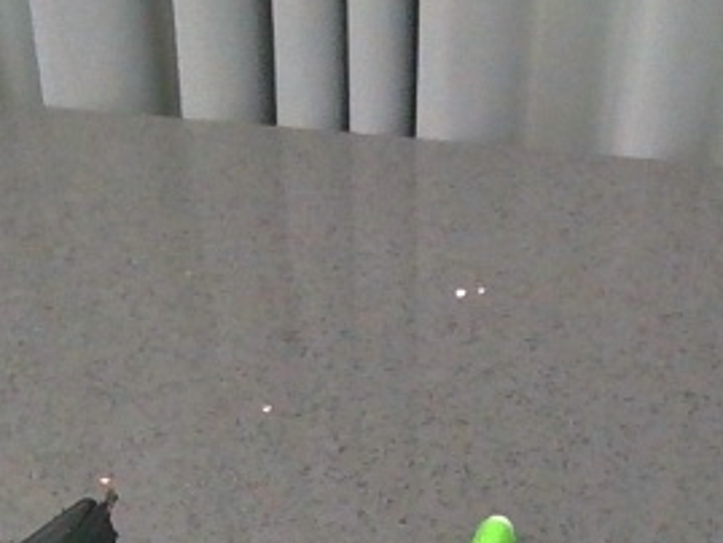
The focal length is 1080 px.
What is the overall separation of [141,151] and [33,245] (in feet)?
0.437

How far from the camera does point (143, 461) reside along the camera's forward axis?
0.459 metres

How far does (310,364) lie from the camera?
515 millimetres

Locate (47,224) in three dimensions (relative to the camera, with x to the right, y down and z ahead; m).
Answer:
(-0.181, -0.027, 0.641)

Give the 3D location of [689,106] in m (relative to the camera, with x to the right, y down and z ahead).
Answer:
(0.218, -0.110, 0.701)

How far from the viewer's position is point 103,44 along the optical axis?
0.769m

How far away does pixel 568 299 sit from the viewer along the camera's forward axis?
22.16 inches

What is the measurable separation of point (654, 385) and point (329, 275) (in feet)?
0.615

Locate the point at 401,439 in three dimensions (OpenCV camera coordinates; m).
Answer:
(0.018, 0.073, 0.466)

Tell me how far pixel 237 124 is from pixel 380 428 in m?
0.354

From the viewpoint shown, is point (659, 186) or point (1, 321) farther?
point (659, 186)

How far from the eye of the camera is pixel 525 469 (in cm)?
44.9

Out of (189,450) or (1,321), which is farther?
(1,321)

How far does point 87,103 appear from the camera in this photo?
31.02 inches

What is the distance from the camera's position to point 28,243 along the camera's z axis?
622mm

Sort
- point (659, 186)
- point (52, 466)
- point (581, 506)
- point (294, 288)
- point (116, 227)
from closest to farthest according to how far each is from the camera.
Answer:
point (581, 506) < point (52, 466) < point (294, 288) < point (116, 227) < point (659, 186)

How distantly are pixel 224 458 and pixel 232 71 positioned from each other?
14.54 inches

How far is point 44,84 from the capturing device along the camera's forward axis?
77.8 centimetres

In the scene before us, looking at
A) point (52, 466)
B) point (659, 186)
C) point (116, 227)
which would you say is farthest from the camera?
point (659, 186)

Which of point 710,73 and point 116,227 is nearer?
point 116,227

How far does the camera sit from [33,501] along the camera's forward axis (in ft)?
1.442

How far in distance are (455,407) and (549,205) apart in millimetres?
213

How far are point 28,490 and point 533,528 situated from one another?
0.673 ft
